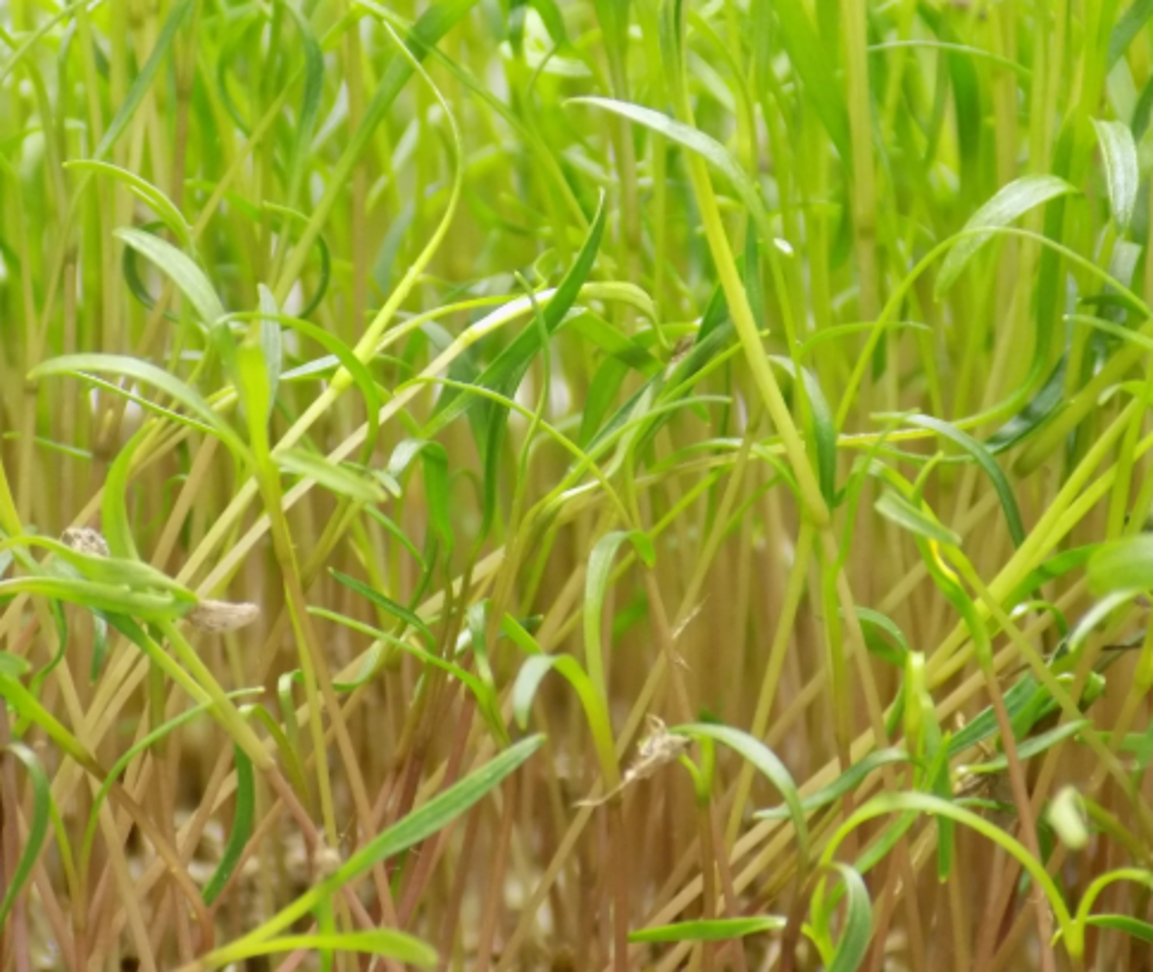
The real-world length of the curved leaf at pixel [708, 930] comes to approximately 11 millimeters.
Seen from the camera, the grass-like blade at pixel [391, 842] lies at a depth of 120 millimeters.
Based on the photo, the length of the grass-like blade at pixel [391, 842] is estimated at 26 millimeters.
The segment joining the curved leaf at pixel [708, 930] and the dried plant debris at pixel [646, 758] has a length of 14 millimeters.
